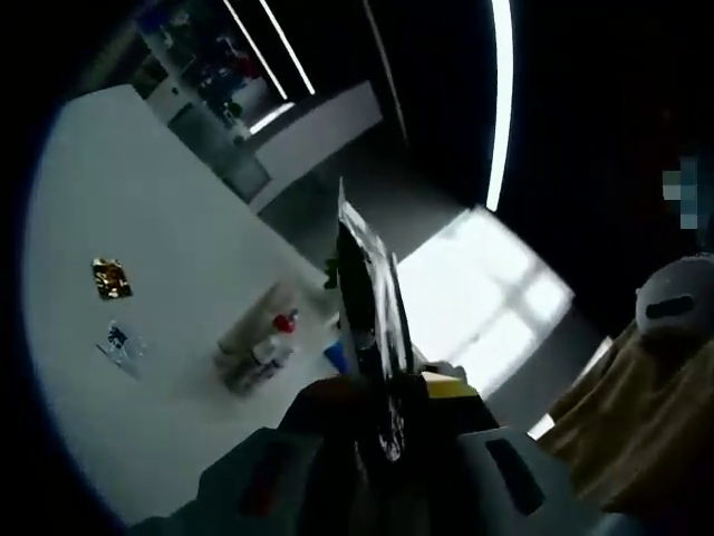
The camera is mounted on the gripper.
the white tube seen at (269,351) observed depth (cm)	28
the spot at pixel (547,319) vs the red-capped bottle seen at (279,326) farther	spot at pixel (547,319)
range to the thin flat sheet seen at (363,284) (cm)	9
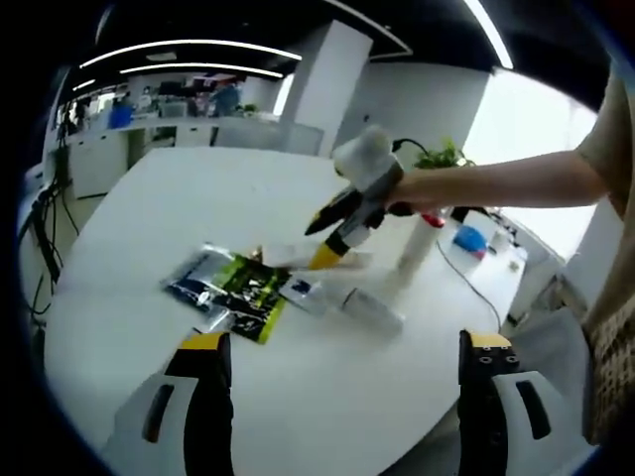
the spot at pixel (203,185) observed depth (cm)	45
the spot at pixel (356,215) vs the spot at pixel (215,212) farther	spot at pixel (215,212)
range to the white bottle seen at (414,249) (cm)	35
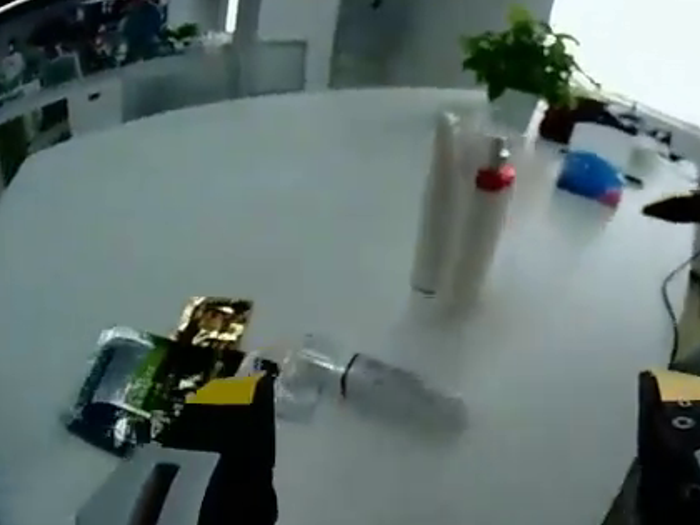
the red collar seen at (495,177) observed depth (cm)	26
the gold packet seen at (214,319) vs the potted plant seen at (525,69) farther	potted plant
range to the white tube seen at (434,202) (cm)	24
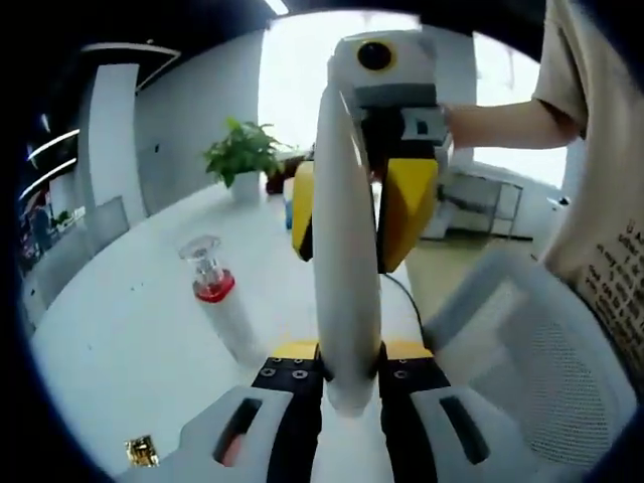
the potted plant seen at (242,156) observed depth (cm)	70
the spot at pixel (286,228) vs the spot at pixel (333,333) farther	spot at pixel (286,228)
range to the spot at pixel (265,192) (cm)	95
